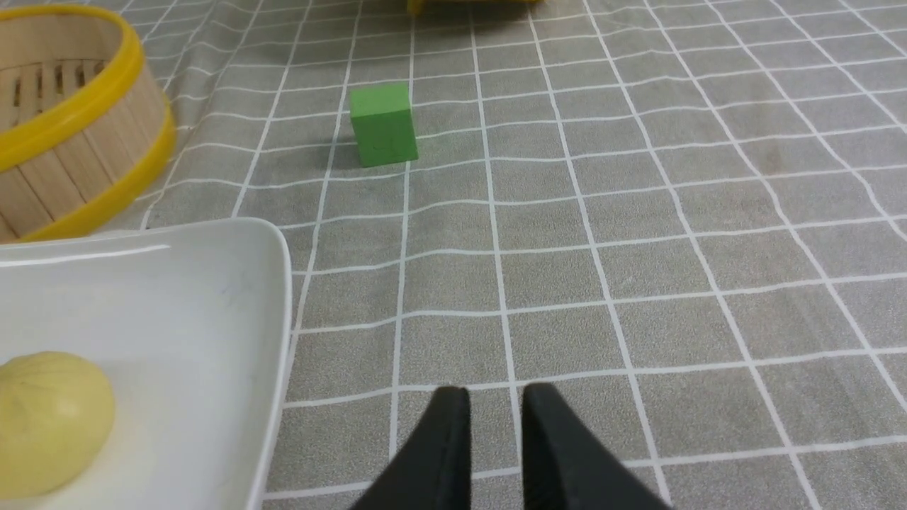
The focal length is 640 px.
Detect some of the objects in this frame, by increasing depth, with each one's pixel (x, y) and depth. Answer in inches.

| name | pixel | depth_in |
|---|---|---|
| yellow object | [57, 409] | 8.9 |
| white plastic tray | [188, 326] | 11.6 |
| round wooden basket | [86, 125] | 13.8 |
| green cube | [381, 119] | 14.8 |

